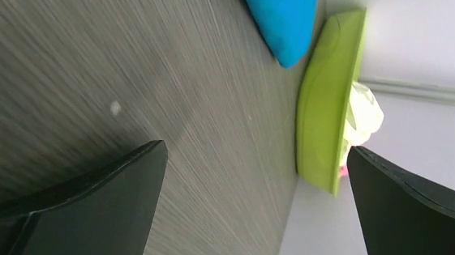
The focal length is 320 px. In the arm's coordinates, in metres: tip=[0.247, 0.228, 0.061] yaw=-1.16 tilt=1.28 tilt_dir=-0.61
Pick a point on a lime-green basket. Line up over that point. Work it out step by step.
Lime-green basket: pixel (330, 74)
Spot straight below the gripper: (162, 136)
Error right in the image ~ 0.360 m
Error up in the image ~ -0.039 m (as if seen from straight overhead; perspective puts the point's pixel above the landing spot)
Image right, in the arm's axes = (cos(yaw), sin(yaw)) = (cos(-1.16), sin(-1.16)) = (0.399, -0.917)
Image up, in the arm's axes = (-sin(yaw), cos(yaw)) = (0.917, 0.399)
Move = error right * image right + error up * image up = 0.360 * (0.399, -0.917) + (-0.039) * (0.917, 0.399) = (0.108, -0.346) m
New position = tip + move = (0.247, 0.228) + (0.108, -0.346) = (0.355, -0.118) m
Distance to move = sqrt(0.108**2 + (-0.346)**2) = 0.362 m
Lined up already (within 0.02 m)? 0.362 >= 0.02, so no
